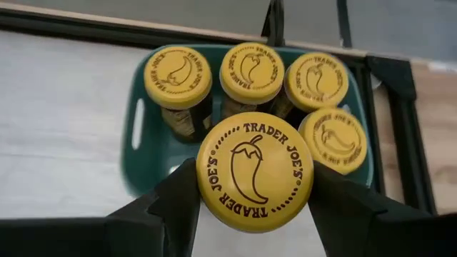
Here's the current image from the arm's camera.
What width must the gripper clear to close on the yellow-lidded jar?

4.6 cm wide.

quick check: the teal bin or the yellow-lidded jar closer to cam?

Going with the yellow-lidded jar.

